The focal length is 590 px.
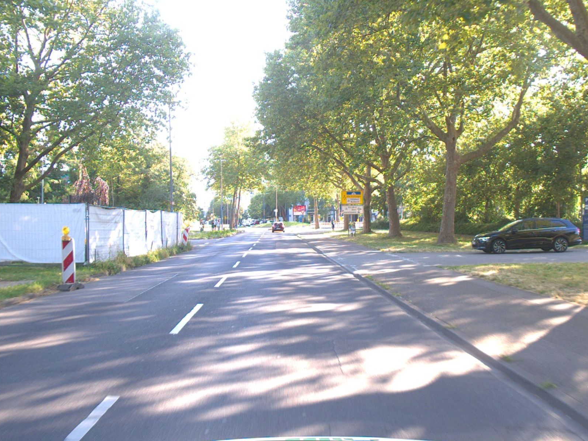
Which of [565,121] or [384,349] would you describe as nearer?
[384,349]

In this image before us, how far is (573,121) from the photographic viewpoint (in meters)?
34.0

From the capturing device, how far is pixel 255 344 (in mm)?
8304

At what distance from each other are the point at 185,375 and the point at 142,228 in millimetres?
18954

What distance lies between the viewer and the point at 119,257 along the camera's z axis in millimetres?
20794

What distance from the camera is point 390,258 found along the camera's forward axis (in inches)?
1008

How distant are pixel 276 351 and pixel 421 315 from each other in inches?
142

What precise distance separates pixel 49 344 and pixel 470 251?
936 inches

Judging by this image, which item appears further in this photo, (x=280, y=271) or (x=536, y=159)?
(x=536, y=159)

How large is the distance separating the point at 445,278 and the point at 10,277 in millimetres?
13009

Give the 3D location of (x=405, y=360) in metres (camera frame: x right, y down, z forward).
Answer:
(1.35, 1.62, 7.21)

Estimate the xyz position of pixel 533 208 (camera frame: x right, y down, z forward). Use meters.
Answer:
(17.55, -0.86, 43.25)

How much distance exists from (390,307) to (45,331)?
21.0 feet

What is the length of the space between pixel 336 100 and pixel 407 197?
43.6m

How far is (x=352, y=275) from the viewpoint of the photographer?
19.4 metres

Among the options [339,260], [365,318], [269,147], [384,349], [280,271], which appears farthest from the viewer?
[269,147]

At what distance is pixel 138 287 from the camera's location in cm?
1597

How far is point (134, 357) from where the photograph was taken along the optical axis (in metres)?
7.59

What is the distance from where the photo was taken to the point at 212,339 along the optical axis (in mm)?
8696

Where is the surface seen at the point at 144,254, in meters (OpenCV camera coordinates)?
(-6.24, 1.36, 24.92)

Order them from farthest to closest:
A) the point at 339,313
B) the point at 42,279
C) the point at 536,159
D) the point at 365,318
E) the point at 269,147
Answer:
the point at 269,147 → the point at 536,159 → the point at 42,279 → the point at 339,313 → the point at 365,318

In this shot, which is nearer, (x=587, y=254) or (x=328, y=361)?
(x=328, y=361)

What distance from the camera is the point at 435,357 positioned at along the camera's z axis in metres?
7.38
